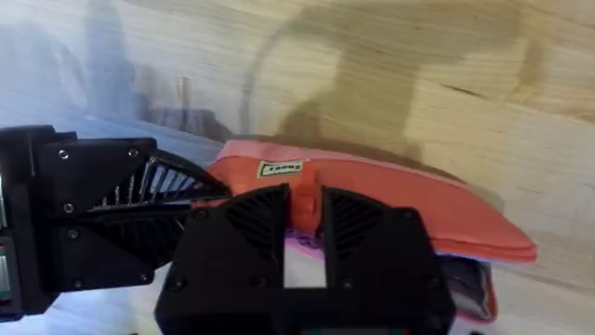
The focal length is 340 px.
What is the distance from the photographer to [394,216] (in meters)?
0.141

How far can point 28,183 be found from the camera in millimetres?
173

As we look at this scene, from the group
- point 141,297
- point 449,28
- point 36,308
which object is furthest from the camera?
point 141,297

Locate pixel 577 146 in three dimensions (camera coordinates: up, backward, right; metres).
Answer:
(0.012, -0.261, 0.212)

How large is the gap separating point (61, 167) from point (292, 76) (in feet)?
0.542

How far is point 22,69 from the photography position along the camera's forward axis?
0.292 meters

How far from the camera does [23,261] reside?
0.573ft

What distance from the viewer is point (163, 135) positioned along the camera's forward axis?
0.295 meters

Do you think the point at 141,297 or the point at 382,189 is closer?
the point at 382,189

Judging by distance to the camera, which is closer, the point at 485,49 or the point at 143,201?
the point at 143,201

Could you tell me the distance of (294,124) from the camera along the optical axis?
28.0 cm

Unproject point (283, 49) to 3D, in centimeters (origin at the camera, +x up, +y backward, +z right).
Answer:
(8.8, -26.5, -1.4)

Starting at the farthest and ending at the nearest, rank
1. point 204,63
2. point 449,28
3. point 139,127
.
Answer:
point 139,127 > point 204,63 > point 449,28

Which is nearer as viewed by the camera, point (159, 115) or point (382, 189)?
point (382, 189)

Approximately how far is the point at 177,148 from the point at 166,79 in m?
0.059

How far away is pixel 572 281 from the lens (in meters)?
0.291

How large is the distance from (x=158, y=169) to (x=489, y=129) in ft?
0.795

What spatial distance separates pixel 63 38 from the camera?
0.923 feet

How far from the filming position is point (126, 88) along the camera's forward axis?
0.287m

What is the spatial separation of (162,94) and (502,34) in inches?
10.52

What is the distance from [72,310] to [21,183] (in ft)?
0.852

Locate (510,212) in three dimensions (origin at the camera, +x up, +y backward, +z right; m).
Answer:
(-0.042, -0.280, 0.172)

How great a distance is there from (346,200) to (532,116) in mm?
190
